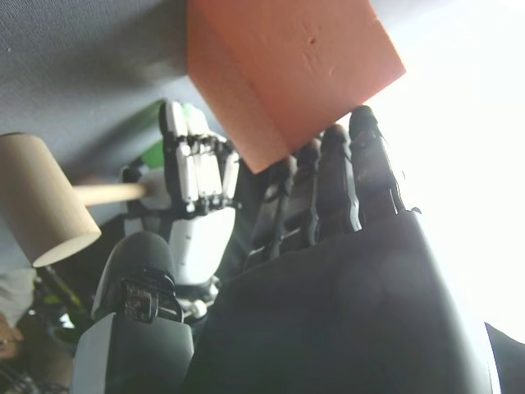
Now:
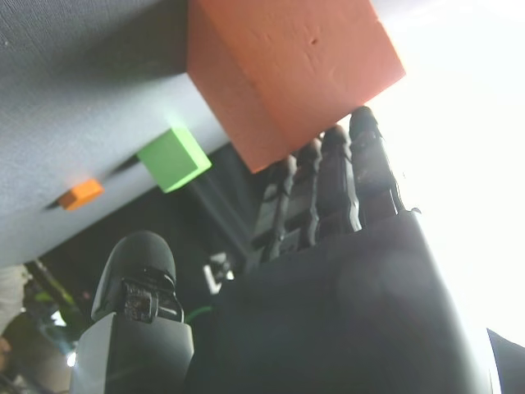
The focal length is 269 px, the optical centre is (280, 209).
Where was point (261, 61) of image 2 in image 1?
[259, 62]
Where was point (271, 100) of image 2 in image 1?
[270, 101]
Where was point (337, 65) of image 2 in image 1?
[336, 64]
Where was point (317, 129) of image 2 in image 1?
[316, 129]
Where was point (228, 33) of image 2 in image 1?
[226, 35]
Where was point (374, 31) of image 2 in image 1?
[373, 30]
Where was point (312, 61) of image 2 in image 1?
[311, 61]
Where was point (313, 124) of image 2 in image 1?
[313, 124]
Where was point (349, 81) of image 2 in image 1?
[348, 80]
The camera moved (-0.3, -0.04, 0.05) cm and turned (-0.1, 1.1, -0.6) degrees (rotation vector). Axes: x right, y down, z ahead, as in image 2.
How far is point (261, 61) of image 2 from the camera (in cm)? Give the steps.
Match in image 1: (259, 62)
Lens distortion: small
Without the rotation = (259, 62) rotated by (0.1, -1.1, 0.6) degrees = (255, 61)
Shift in x = 255 - 261 = -6 px, too small to triangulate
Estimated depth ~ 15.2 cm
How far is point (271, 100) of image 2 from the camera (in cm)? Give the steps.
Match in image 1: (270, 101)
Lens distortion: small
Without the rotation = (270, 101) rotated by (0.1, -1.1, 0.6) degrees = (266, 100)
Shift in x = 266 - 271 = -5 px, too small to triangulate
Estimated depth ~ 15.5 cm
